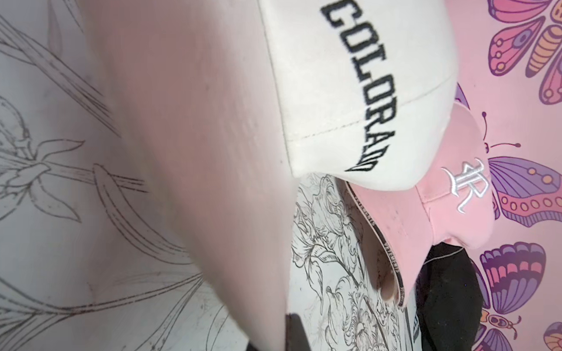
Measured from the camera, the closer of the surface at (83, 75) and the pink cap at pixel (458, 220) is the surface at (83, 75).
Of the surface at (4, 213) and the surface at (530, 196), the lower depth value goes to the surface at (4, 213).
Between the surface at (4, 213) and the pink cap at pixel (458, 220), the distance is 0.326 m.
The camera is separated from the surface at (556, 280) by 0.497 m.
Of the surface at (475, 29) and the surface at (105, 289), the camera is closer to the surface at (105, 289).
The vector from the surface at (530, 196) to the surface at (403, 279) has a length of 0.369 m.
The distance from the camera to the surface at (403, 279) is 0.238 m.
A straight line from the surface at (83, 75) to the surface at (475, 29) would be 0.473 m long.
